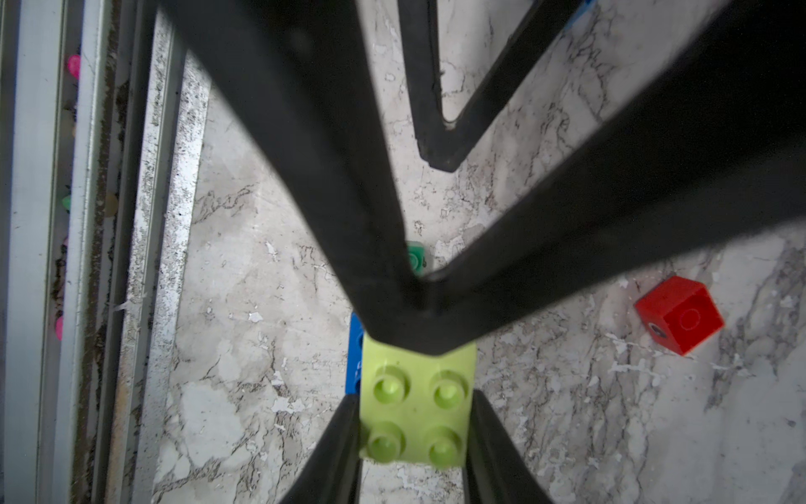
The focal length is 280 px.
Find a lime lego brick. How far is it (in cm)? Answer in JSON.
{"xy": [401, 422], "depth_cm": 8.3}
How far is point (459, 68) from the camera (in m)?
0.162
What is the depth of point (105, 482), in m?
0.213
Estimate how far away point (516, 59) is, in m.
0.084
